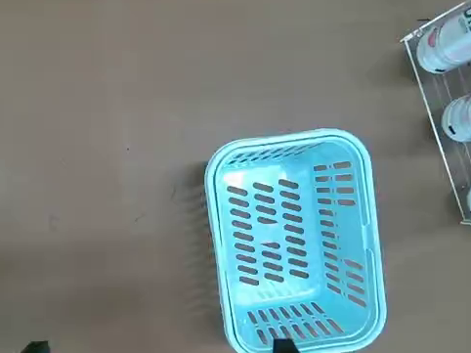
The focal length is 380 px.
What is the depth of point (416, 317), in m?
0.615
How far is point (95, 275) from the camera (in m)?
0.597
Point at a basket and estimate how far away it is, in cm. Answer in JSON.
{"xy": [292, 198], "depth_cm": 59.5}
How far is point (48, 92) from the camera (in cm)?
58.0
